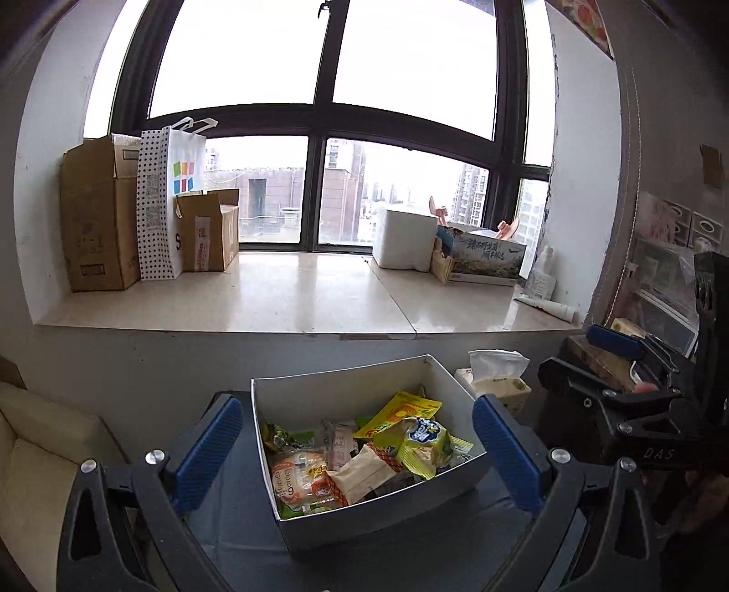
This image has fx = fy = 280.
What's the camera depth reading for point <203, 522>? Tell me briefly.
9.6 inches.
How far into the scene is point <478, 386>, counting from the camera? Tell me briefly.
About 17.7 inches.
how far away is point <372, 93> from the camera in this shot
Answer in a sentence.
Its depth is about 28.7 inches.
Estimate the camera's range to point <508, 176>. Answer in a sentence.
The depth is 35.3 inches.
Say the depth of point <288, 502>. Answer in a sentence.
The depth is 10.6 inches.
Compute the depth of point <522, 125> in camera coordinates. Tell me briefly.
Maybe 30.5 inches.
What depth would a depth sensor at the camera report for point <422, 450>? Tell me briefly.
10.7 inches from the camera.
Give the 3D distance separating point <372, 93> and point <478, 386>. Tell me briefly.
Close to 37.0 inches.
